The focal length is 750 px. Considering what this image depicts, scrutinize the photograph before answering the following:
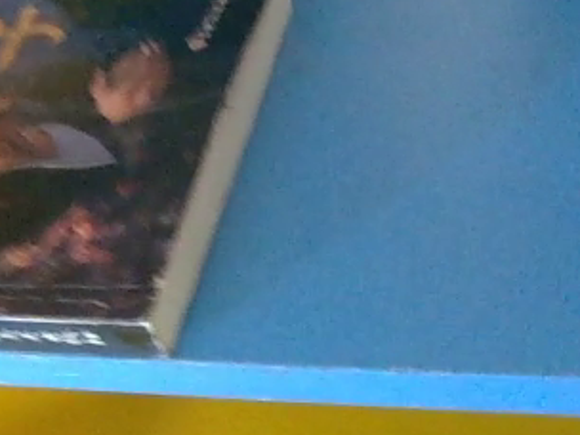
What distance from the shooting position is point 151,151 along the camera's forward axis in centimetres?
18.0

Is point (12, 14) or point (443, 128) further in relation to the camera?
point (12, 14)

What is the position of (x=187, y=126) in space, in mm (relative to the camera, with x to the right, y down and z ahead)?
(-25, -23, 185)

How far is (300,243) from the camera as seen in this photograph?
168mm

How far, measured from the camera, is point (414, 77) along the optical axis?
207 millimetres

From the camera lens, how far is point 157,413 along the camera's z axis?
302mm

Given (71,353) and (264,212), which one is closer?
(71,353)

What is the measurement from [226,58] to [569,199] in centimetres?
9.7

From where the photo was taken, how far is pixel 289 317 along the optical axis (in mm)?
152

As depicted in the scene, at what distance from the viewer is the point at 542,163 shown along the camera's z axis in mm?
172

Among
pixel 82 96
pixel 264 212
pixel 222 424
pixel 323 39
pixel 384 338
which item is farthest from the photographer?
pixel 222 424

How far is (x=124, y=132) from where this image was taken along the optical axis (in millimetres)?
188

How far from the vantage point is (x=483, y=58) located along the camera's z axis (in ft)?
0.68

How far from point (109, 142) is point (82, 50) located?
0.05 meters

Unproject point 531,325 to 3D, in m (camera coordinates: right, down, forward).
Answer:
(0.045, 0.020, 0.142)

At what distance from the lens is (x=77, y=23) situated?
0.760 feet

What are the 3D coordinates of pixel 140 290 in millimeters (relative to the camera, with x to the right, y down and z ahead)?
(-29, 14, 150)

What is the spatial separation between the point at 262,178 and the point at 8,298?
0.214 ft

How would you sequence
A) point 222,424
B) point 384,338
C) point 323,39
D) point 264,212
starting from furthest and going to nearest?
point 222,424, point 323,39, point 264,212, point 384,338

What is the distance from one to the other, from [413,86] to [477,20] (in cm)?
3.9

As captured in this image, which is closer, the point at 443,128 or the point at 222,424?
the point at 443,128

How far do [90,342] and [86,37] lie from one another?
11.2 centimetres

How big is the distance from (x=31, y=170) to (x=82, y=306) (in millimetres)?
50
